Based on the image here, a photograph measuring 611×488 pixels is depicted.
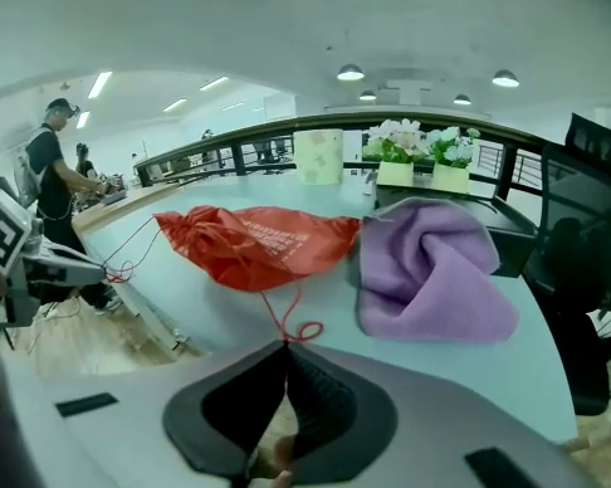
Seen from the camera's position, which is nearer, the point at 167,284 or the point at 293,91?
the point at 167,284

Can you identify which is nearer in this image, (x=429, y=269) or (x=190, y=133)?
(x=429, y=269)

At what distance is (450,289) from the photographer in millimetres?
146

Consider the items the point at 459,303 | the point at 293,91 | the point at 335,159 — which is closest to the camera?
the point at 459,303

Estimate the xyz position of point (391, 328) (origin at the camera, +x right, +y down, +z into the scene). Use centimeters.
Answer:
(7.5, 7.3, 14.9)

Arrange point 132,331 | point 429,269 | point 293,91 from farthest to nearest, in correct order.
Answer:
point 293,91
point 132,331
point 429,269

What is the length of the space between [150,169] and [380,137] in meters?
2.267

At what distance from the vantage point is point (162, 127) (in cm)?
427.4

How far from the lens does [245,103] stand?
14.561 ft

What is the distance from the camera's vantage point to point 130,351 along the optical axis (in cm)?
80.7

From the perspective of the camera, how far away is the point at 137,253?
0.317 meters

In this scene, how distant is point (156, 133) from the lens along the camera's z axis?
165.02 inches

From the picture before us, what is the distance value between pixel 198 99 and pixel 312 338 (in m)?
6.512

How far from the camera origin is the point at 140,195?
3.535ft

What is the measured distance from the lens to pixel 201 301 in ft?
0.673

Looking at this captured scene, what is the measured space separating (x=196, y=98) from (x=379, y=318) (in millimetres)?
6505

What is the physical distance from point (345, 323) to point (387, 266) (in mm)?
87

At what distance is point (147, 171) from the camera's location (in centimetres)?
158.9

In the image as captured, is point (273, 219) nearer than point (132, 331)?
Yes

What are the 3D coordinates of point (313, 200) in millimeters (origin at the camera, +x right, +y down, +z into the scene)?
(22, -116, 499)

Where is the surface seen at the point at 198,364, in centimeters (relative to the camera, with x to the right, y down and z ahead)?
(-4.5, 5.1, 6.5)

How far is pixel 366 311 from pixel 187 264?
0.269 m

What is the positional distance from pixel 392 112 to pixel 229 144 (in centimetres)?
89.9
